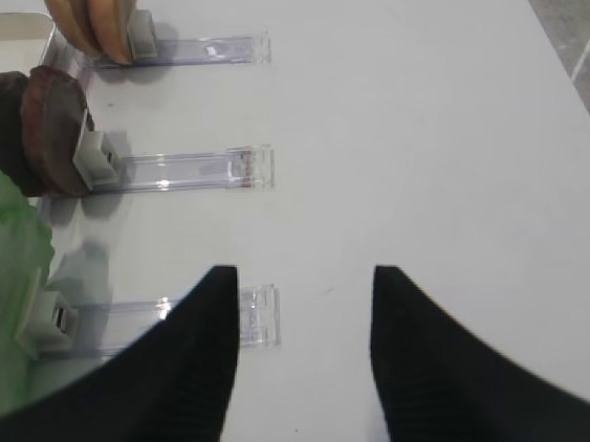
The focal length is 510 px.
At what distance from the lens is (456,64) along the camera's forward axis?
1.542 ft

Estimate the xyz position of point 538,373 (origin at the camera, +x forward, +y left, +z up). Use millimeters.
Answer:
(317, -148, -93)

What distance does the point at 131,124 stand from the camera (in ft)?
1.44

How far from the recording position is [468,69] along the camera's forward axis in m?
0.47

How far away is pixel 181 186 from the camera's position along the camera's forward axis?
1.320 feet

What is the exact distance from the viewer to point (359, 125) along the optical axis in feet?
1.42

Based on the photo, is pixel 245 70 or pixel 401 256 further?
pixel 245 70

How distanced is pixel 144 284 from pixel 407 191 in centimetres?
20.5

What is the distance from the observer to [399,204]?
387 millimetres

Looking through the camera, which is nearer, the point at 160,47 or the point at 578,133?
the point at 578,133

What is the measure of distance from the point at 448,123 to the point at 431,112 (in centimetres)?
1.8

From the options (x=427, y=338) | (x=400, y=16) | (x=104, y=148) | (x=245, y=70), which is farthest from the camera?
(x=400, y=16)

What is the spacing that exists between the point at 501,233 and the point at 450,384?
1.069 ft

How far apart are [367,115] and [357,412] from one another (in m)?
0.24

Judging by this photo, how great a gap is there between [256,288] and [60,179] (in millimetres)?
150

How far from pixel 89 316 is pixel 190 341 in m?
0.29

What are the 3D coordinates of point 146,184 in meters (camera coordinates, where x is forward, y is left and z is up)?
(0.403, 0.116, 0.029)

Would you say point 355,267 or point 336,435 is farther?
point 355,267

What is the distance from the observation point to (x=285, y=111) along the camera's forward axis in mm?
443

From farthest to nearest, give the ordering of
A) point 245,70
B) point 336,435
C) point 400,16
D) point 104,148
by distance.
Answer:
1. point 400,16
2. point 245,70
3. point 104,148
4. point 336,435

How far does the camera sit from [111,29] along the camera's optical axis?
0.42m

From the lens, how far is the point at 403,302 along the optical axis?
3.85 inches

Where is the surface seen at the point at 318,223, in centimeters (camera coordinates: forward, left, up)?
(38.0, -1.7, -0.2)
